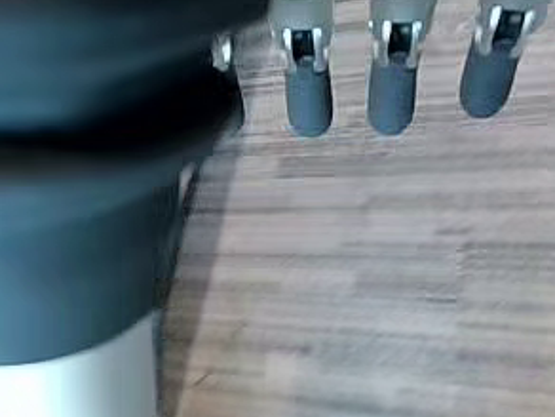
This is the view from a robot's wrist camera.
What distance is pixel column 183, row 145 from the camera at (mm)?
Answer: 63
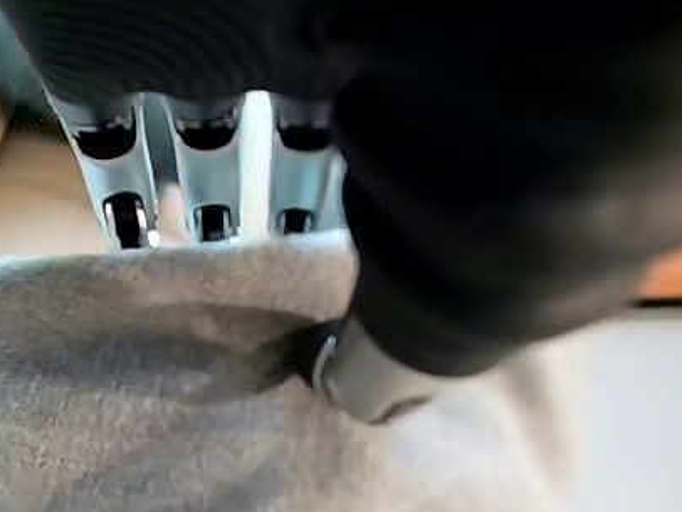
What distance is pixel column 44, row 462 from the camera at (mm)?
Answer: 93
